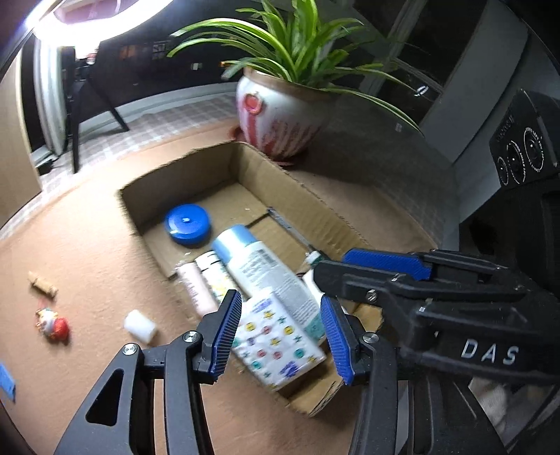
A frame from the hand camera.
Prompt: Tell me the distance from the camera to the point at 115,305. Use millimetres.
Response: Its depth is about 162 mm.

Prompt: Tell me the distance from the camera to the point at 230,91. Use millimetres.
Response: Its depth is about 521 mm.

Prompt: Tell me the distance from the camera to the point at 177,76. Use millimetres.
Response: Its depth is about 386 mm.

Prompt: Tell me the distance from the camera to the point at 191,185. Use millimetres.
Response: Its depth is about 245 mm.

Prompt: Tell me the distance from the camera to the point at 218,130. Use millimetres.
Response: Its depth is about 375 mm.

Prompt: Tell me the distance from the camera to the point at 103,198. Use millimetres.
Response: Its depth is about 219 mm.

